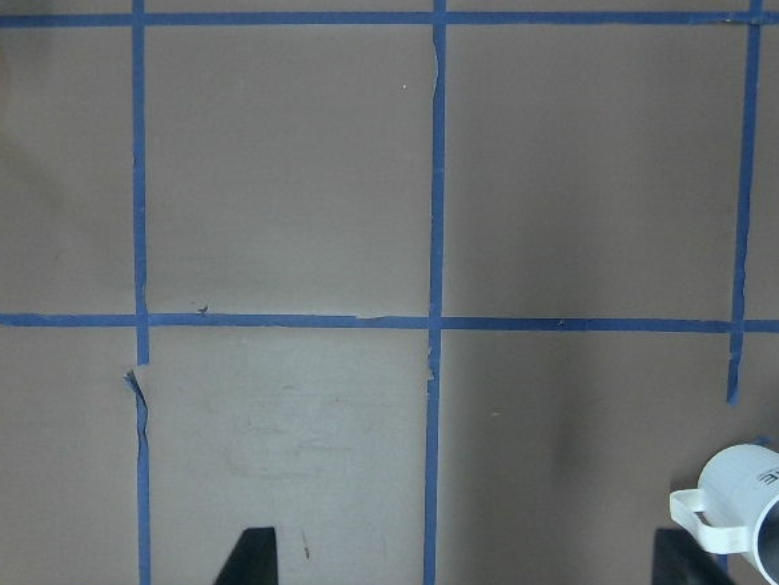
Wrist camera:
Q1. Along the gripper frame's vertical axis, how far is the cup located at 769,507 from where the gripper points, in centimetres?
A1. Move 8.9 centimetres down.

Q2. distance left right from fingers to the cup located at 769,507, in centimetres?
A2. I'd say 21.7 centimetres right.

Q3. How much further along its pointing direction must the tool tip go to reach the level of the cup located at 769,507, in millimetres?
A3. Close to 233 millimetres.

